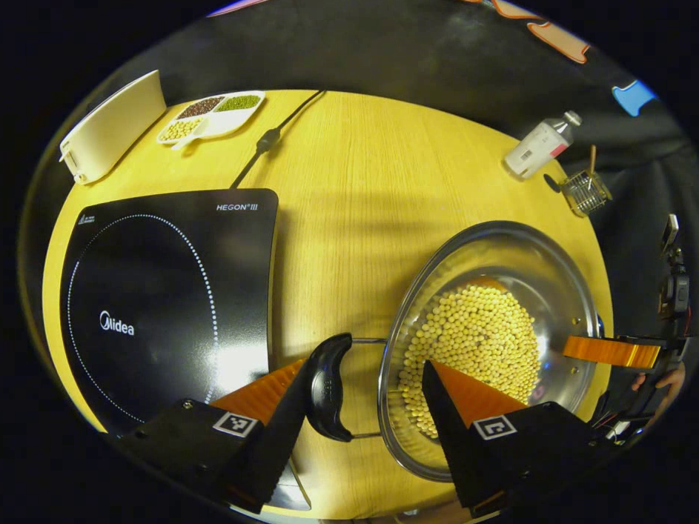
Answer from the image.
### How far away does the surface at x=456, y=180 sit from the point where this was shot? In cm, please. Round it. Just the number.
27

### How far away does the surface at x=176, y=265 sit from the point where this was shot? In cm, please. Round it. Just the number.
14

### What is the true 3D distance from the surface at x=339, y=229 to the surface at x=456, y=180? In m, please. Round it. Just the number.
0.18

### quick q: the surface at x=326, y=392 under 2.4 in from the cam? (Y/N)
N

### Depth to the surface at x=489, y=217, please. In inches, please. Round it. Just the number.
10

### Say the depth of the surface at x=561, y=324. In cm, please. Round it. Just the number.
17

